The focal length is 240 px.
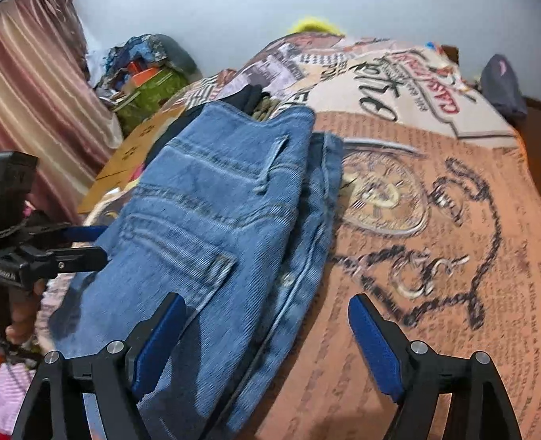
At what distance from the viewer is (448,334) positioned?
12.7 centimetres

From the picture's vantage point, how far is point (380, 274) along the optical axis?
0.15m

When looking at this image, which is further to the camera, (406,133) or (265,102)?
(265,102)

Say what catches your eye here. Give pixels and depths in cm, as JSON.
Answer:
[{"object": "bed", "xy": [451, 249], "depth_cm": 17.4}]

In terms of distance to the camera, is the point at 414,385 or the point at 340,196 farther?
the point at 340,196

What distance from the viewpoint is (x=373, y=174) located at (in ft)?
0.83

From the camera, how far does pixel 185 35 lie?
1315 millimetres

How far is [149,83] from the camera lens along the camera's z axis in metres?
1.34

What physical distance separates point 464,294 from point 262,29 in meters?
1.69

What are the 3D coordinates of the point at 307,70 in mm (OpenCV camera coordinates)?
(97, -390, 550)

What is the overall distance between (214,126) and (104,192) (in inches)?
28.51

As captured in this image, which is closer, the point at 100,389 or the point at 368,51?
the point at 100,389

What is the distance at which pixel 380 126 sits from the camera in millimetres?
292

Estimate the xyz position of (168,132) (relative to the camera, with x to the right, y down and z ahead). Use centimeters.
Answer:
(-22.4, -19.8, 48.8)

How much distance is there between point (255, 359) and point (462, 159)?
12.98 inches

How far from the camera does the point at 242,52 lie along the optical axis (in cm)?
140.3

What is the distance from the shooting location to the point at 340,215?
0.20 m

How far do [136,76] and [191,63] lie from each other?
16.95 inches
